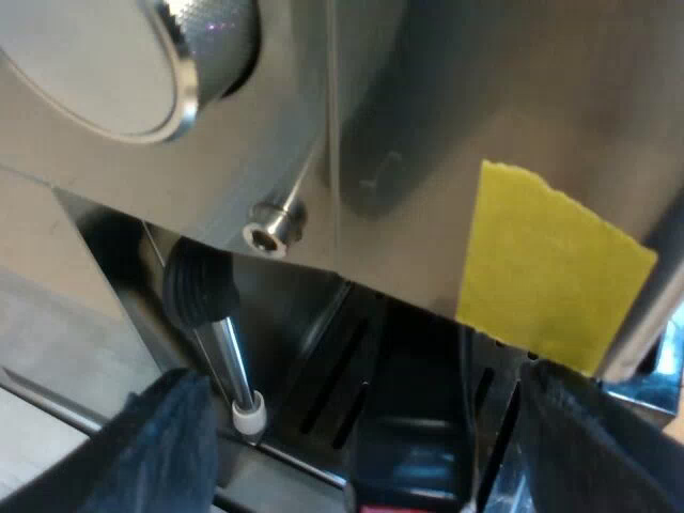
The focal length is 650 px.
**Question:** I want to know how far the point at <245, 228> is from the camera.
**Answer:** ~0.118 m

**Question:** Seen from the camera, which is farther off, the steam wand at <224, 353> or the point at <563, 384>?
**Answer:** the steam wand at <224, 353>

**Question:** Where along the depth axis is the machine at <428, 128>, counting from the camera?
**Answer:** ~0.089 m

**Question:** Do you think the point at <606, 333> or the point at <170, 279> is closer to the camera?
**Answer:** the point at <606, 333>

**Question:** distance from camera to the point at <121, 418>?
**Answer:** ~0.097 m

**Question:** The point at <350, 141> is how far from the camera?
**Answer:** ~0.096 m

**Question:** Estimate the distance between the camera and the point at <195, 34>.
**Answer:** ~0.076 m

